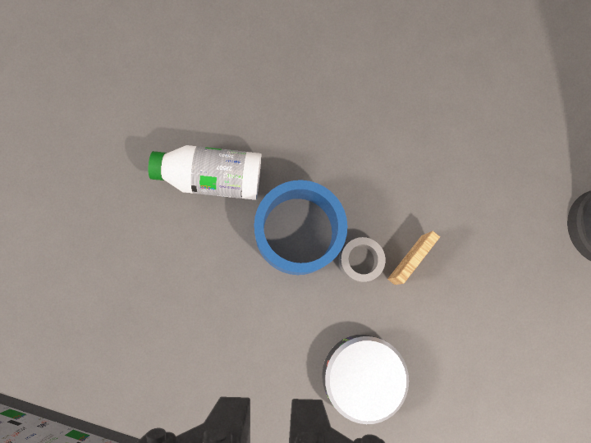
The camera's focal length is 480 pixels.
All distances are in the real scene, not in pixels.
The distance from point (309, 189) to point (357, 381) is 198 millimetres.
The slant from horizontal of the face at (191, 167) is 10°.
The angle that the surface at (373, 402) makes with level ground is 0°.
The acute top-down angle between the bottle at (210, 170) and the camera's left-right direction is 5°.
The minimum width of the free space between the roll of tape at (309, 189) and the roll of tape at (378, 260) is 5 millimetres.
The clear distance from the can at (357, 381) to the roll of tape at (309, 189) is 78 millimetres.
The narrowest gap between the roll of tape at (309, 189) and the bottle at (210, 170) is 8 millimetres.
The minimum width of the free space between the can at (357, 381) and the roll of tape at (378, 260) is 56 millimetres.
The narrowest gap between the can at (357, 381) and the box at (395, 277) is 61 millimetres.
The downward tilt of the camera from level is 80°.
